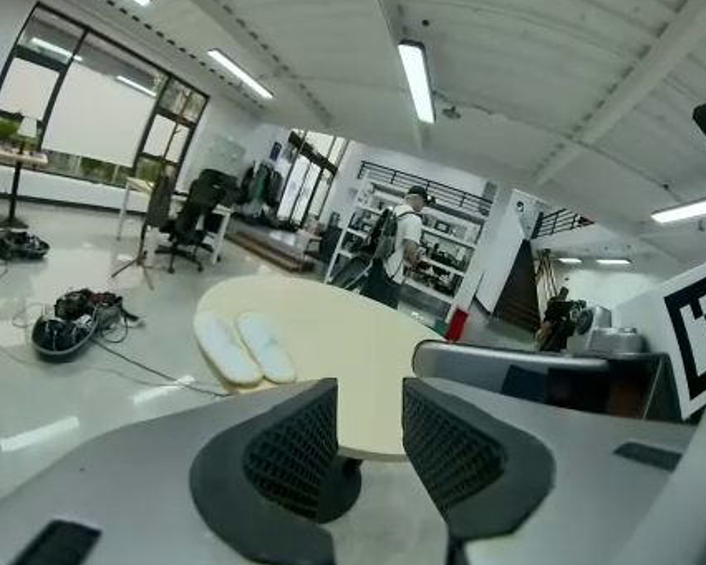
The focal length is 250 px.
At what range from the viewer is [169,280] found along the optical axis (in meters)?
2.202

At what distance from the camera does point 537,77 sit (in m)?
1.381

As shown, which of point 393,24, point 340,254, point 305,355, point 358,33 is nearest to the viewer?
point 305,355

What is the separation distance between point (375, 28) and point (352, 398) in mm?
2795

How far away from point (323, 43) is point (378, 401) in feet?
10.771

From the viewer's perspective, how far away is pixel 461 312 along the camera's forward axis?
3341 mm

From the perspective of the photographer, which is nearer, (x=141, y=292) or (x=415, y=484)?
(x=415, y=484)

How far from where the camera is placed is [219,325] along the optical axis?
0.565m

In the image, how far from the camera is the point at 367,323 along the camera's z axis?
98.6 centimetres

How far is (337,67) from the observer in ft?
8.149

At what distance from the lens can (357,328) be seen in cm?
90.0

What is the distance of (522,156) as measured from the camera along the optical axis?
2802 mm

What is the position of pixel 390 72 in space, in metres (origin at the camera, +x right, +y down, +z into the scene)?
(0.385, -2.371, 2.252)

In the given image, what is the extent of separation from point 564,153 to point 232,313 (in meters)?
3.480

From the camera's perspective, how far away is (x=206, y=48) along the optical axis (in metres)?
2.592

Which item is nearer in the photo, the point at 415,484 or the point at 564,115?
the point at 415,484

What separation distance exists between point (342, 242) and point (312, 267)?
0.970m

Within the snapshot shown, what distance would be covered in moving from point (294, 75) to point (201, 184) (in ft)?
7.529

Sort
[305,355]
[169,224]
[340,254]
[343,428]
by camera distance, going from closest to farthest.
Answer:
[343,428] < [305,355] < [169,224] < [340,254]

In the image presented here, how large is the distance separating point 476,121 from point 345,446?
3489mm

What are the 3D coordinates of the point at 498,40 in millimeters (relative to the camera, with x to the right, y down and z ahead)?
(1092, -1851, 1230)

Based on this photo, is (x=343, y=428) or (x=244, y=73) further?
(x=244, y=73)

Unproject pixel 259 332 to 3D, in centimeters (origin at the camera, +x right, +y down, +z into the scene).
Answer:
(-23.2, 12.5, 61.0)
